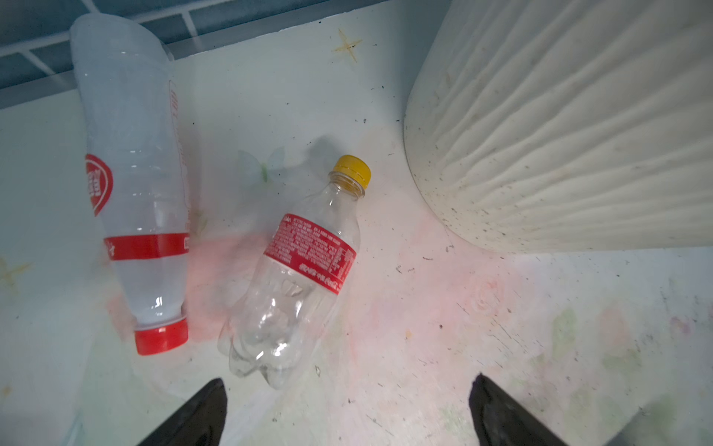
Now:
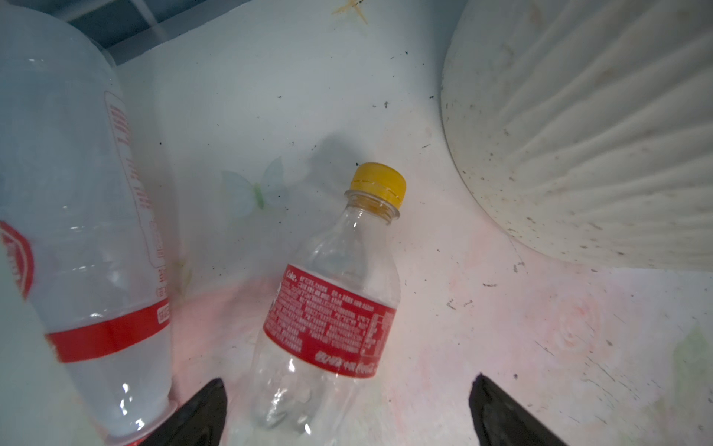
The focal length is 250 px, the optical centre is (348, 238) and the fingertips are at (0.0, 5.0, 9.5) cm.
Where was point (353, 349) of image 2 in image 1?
[324, 266]
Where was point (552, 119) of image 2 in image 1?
[457, 139]
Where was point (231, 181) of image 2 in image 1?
[244, 158]
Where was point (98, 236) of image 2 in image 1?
[153, 175]
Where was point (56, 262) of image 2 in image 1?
[125, 187]
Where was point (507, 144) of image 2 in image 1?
[437, 155]
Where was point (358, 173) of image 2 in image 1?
[339, 161]
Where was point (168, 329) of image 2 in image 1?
[187, 256]
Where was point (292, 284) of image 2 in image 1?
[287, 223]
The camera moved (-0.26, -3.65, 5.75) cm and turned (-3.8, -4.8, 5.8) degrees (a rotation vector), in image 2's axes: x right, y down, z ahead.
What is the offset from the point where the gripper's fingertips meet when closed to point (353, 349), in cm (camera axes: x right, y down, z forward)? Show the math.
Same point in image 1: (324, 266)
Lens distortion: small
Without the rotation = (324, 266) rotated by (3.8, 4.8, -5.8) degrees = (347, 250)
Parallax in y = 250 − 349 = -99 px
Pixels from centre = 250 − 238 = 12 px
Depth = (focal length × move down − pixels from centre × move ahead) ÷ parallax = (250 × (-3.65) − 12 × 5.75) ÷ (-99) = (-912.5 − 69) ÷ (-99) = -981.5 ÷ (-99) = 9.9 cm
Right of the camera ≈ 0.2 cm
Down from the camera ≈ 4.1 cm
Offset = (right, down, depth) − fingertips = (0.2, 4.1, 9.9) − (0.0, 5.0, 9.5) = (0.2, -0.9, 0.4) cm
If I closed now, would that point be between the fingertips? maybe
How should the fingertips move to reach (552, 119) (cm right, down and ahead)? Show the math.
Same point in image 1: (457, 139)
Lens distortion: small
Without the rotation = (457, 139) rotated by (3.8, 4.8, -5.8) degrees = (474, 102)
Parallax in x = 474 − 552 = -78 px
Pixels from centre = 474 − 348 = 126 px
Depth = (focal length × move right − pixels from centre × move ahead) ÷ parallax = (250 × (-0.26) − 126 × 5.75) ÷ (-78) = (-65 − 724.5) ÷ (-78) = -789.5 ÷ (-78) = 10.1 cm
Right of the camera ≈ 8.3 cm
Down from the camera ≈ -4.5 cm
Offset = (right, down, depth) − fingertips = (8.3, -4.5, 10.1) − (0.0, 5.0, 9.5) = (8.3, -9.5, 0.6) cm
If I closed now, would that point be between the fingertips? no
